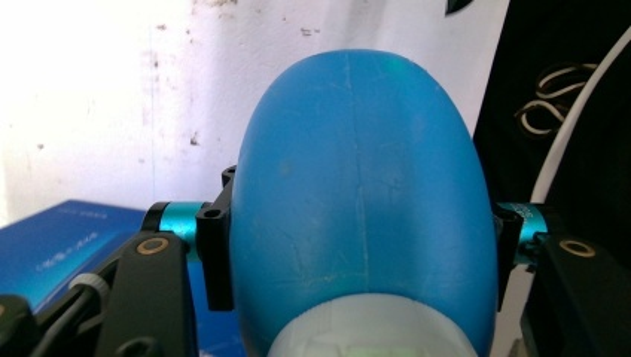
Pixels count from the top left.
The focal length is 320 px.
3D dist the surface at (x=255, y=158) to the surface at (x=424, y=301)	5 cm
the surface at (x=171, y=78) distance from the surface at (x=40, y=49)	12 cm
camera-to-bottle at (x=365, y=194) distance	7 cm
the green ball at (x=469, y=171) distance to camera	no green ball in this image
